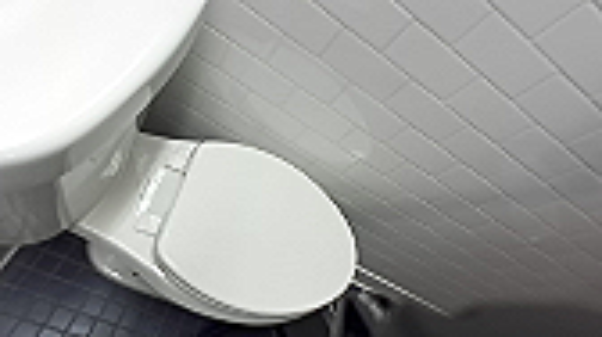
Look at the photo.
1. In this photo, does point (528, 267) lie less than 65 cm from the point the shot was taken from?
no
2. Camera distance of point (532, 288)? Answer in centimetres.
approximately 97.2 cm
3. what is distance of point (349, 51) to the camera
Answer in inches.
approximately 21.9 in
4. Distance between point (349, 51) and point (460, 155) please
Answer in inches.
approximately 12.7 in
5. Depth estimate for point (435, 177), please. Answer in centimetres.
approximately 73.0 cm
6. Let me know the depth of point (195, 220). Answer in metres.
approximately 0.596 m
